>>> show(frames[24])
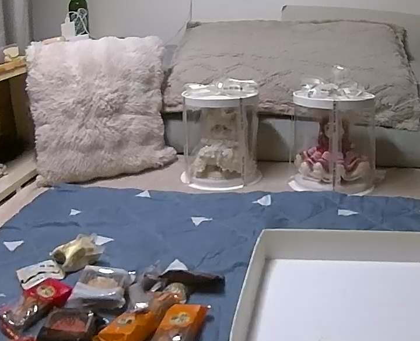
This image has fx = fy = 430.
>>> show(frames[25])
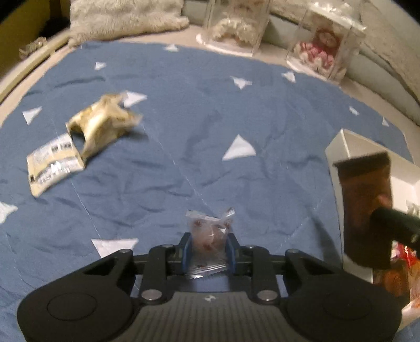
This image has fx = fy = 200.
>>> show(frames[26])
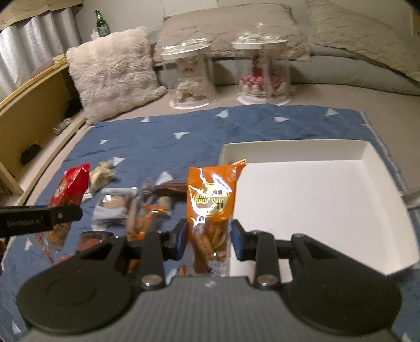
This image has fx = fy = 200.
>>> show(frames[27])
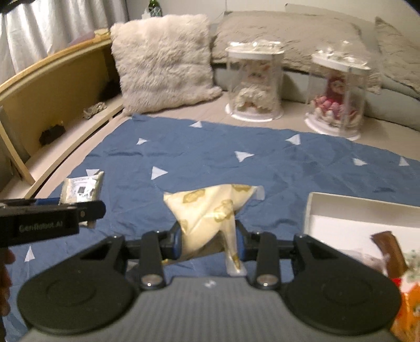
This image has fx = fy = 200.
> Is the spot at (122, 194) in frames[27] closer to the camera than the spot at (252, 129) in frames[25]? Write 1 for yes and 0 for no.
0
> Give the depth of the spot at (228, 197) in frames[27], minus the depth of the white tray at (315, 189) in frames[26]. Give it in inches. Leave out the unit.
-7.6
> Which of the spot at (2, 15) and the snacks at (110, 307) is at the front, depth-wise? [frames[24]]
snacks at (110, 307)
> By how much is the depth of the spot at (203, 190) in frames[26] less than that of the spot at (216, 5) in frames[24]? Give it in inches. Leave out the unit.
51.3
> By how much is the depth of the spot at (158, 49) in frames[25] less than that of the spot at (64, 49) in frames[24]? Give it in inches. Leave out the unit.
28.4
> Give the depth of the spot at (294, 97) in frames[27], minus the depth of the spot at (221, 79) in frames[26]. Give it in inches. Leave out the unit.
-4.7
